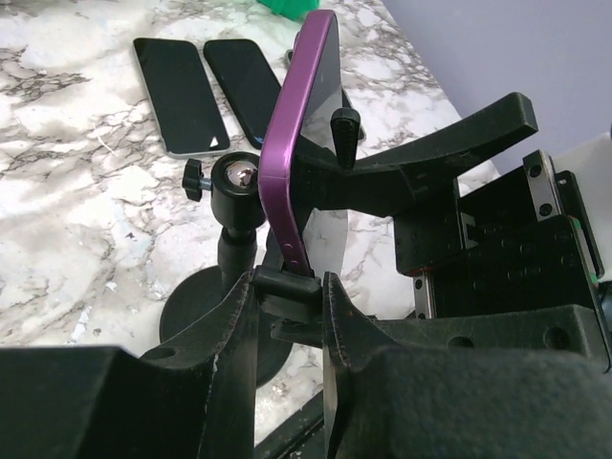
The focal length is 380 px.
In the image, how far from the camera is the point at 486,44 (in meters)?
0.62

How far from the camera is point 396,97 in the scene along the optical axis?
0.60 meters

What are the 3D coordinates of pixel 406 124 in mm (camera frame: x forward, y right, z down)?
(583, 152, -171)

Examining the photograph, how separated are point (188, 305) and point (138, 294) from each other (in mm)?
43

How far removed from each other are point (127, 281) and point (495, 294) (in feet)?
0.92

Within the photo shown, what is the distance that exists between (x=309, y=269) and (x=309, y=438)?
0.26m

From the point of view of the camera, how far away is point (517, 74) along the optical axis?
1.995 feet

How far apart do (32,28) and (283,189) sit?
1.358 ft

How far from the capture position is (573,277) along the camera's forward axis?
140 millimetres

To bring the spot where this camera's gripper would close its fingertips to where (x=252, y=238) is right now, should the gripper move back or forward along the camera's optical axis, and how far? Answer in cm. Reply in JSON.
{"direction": "forward", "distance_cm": 7.3}

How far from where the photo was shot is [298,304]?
0.440ft

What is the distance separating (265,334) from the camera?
0.33 m

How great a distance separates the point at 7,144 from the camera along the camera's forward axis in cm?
31.0

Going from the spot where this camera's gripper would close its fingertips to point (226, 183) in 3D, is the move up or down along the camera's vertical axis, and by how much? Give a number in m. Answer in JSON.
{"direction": "up", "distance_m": 0.043}

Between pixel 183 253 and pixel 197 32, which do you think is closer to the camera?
pixel 183 253

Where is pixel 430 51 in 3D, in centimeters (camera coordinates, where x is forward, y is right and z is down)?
(68.9, 22.5, -33.9)

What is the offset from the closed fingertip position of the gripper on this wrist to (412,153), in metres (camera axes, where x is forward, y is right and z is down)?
(0.038, 0.058, -0.059)

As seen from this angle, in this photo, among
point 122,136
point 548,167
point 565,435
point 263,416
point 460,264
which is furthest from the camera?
point 122,136

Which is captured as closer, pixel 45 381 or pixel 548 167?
pixel 45 381

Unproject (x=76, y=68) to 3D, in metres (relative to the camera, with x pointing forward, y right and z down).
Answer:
(0.364, -0.228, -0.163)

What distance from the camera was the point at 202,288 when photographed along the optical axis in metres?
0.33

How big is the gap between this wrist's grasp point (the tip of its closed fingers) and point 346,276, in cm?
27.7

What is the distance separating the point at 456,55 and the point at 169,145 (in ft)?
1.79

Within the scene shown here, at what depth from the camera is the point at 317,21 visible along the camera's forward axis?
11.8cm

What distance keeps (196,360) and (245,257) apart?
6.55 inches

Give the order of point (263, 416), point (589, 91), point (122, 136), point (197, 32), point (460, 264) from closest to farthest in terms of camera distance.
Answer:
point (460, 264), point (263, 416), point (122, 136), point (197, 32), point (589, 91)

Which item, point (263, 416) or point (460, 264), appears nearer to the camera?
point (460, 264)
